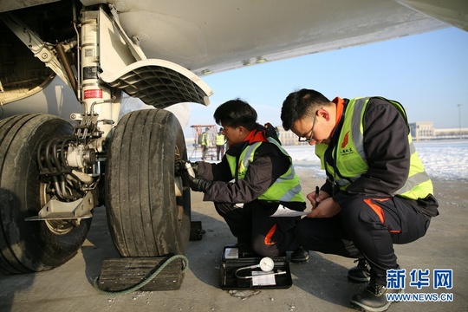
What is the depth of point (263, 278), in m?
1.839
